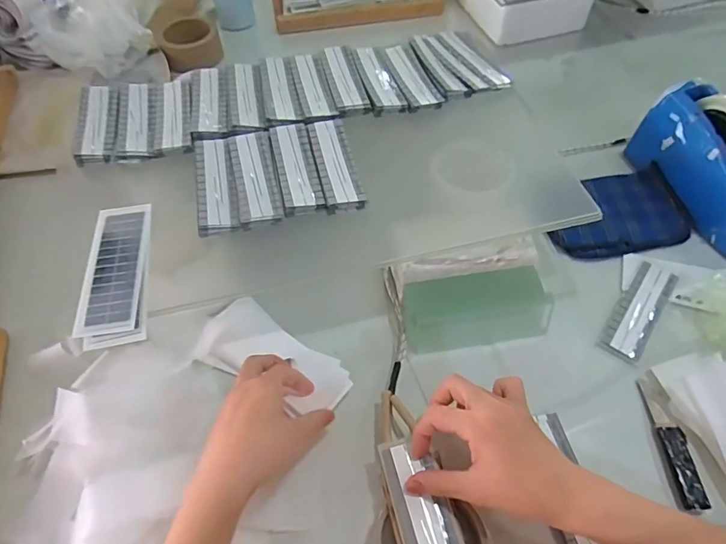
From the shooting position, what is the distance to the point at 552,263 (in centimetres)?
56.2

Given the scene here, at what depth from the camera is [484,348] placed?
500 millimetres

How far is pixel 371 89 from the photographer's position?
58.1cm

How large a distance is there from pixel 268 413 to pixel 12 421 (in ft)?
0.921

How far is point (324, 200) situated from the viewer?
47.8cm

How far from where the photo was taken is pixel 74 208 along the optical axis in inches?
26.23

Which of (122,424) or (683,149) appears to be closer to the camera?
(122,424)

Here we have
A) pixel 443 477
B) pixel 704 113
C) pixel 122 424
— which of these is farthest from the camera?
pixel 704 113

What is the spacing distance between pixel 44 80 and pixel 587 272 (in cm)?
86.0

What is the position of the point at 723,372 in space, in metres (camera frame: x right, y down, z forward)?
(0.335, 0.093, 0.448)

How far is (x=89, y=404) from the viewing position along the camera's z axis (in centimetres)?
41.5

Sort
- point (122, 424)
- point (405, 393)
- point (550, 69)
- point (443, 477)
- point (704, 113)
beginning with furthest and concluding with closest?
point (550, 69), point (704, 113), point (405, 393), point (122, 424), point (443, 477)

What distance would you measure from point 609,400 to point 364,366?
0.801ft

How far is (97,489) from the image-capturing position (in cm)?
39.4

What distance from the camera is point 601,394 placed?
0.482 metres

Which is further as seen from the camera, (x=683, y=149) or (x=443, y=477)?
(x=683, y=149)

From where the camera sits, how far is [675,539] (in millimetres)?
328

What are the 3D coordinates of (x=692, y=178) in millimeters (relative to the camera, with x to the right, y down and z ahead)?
(389, -111, 572)

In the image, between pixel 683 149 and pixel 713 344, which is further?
pixel 683 149

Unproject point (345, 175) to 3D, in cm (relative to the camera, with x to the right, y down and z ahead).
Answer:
(-1.8, -10.1, 50.2)

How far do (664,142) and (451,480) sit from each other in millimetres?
492

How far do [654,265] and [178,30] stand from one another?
2.559 feet

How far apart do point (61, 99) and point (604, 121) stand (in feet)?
2.848
